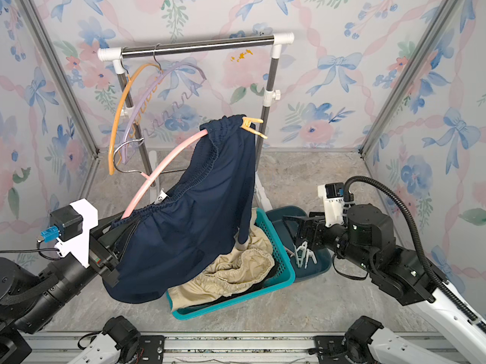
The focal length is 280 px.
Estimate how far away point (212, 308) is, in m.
0.73
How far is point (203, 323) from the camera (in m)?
0.81
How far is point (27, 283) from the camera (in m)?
0.33
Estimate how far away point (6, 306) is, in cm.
30.4
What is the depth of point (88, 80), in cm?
101.5
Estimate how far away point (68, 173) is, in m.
1.08
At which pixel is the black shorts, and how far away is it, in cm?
(273, 274), 81.5 cm
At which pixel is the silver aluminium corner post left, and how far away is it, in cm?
(62, 77), 97.3 cm
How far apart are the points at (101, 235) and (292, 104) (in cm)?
91.7
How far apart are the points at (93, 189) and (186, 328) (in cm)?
63.1
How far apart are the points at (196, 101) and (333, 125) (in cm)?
57.8
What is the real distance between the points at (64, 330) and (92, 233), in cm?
56.3
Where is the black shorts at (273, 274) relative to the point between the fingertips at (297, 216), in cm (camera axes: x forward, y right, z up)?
11.7, -3.4, -18.1
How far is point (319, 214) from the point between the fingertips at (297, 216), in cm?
5.3
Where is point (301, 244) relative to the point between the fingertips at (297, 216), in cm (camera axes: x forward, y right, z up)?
-7.8, -1.5, -5.0
